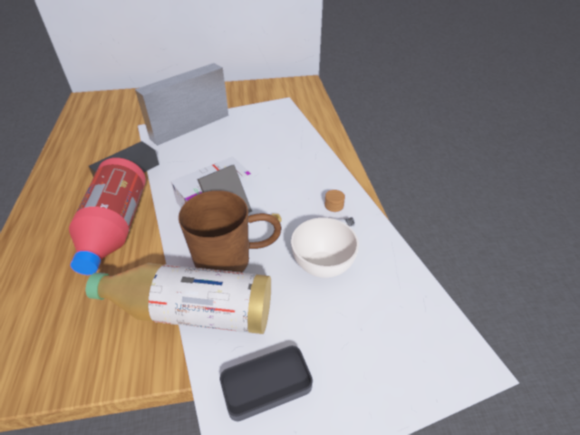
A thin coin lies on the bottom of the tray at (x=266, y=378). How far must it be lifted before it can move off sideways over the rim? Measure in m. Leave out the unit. 0.01
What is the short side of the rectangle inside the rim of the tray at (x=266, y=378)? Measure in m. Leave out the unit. 0.05
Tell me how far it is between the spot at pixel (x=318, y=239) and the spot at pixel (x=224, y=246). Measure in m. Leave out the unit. 0.14
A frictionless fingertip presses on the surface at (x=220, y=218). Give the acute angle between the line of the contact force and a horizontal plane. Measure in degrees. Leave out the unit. 3
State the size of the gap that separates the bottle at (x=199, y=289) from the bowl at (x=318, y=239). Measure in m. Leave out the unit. 0.04
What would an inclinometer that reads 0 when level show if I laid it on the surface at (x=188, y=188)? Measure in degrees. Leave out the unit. 0
